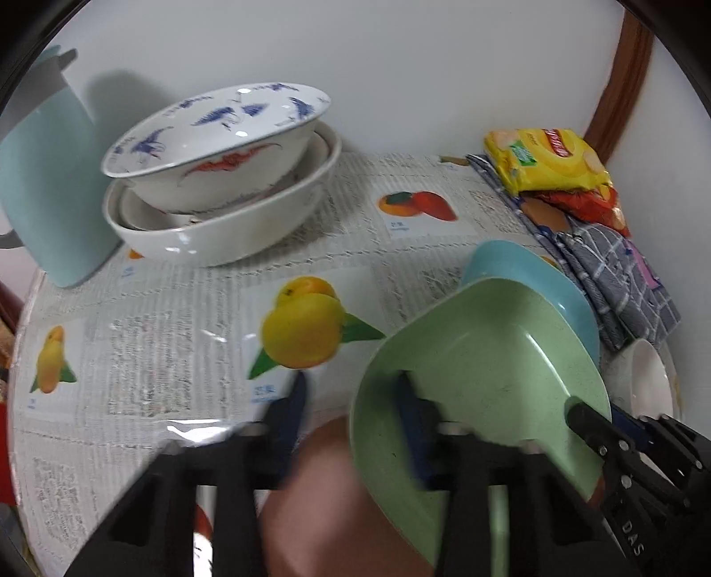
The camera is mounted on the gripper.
1. Order the spot at x=440, y=464 and the spot at x=294, y=138 by distance to the camera: which is closest?
the spot at x=440, y=464
2. In this picture, how far from the camera is the spot at x=135, y=231? Round it. Spell it out.
twelve centimetres
3. Need to know how much deeper the spot at x=491, y=204 is than the spot at x=285, y=349. Round it. Spell it out.
twelve centimetres
4. Say the depth of the spot at x=520, y=160. Round it. Spell it out.
twenty-four centimetres
